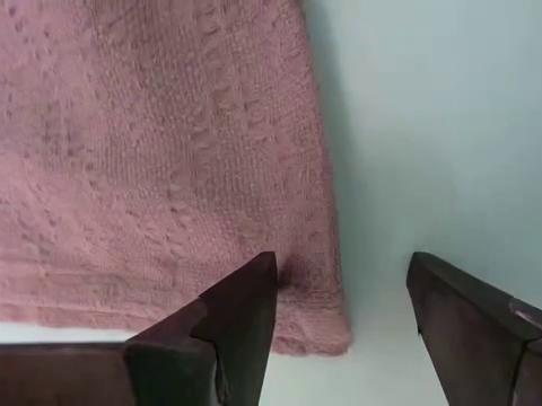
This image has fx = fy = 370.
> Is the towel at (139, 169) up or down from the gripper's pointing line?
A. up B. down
A. up
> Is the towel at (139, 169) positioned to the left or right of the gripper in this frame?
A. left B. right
A. left
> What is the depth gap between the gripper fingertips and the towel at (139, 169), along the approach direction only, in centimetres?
1.0 cm.
